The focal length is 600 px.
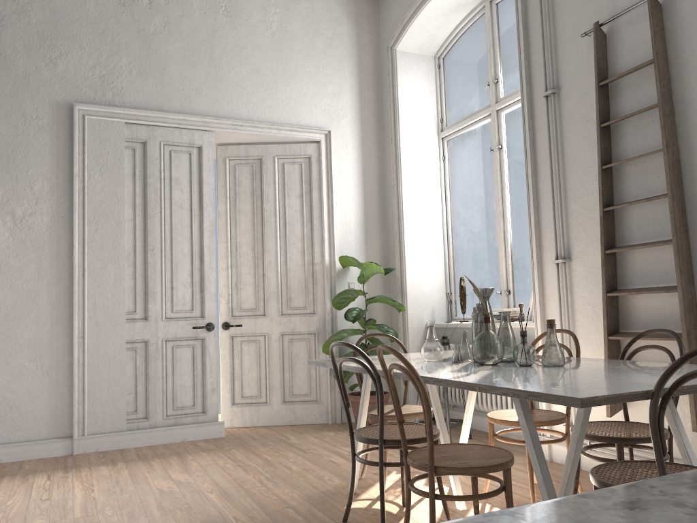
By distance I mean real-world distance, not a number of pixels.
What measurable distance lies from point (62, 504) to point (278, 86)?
4119mm

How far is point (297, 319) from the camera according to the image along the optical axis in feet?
19.6

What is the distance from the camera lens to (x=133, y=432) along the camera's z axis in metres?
5.11

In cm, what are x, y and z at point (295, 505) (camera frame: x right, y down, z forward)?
(-30, 133, 336)

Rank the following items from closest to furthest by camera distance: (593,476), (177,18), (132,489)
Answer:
(593,476) < (132,489) < (177,18)

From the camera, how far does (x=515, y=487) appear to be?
3560 millimetres

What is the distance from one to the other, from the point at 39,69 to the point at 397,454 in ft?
14.1

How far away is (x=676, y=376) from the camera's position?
85.5 inches

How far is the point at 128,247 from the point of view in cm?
529

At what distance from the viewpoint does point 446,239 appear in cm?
617

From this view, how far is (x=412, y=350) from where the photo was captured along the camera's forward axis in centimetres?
592

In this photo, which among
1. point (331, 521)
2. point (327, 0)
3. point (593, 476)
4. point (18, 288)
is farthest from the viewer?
point (327, 0)

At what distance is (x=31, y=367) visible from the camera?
191 inches

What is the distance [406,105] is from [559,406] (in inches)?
134

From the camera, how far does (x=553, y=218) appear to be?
161 inches

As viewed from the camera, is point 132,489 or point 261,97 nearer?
point 132,489

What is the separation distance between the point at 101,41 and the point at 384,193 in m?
3.02

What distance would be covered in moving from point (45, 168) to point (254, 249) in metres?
1.98

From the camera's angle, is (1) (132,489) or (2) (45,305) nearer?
(1) (132,489)

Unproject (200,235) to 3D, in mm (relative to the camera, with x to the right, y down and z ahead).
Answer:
(-1363, -289, 5558)

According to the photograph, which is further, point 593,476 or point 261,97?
point 261,97

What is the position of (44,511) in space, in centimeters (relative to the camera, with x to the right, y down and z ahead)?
(-172, 139, 343)

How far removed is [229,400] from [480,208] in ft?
9.99
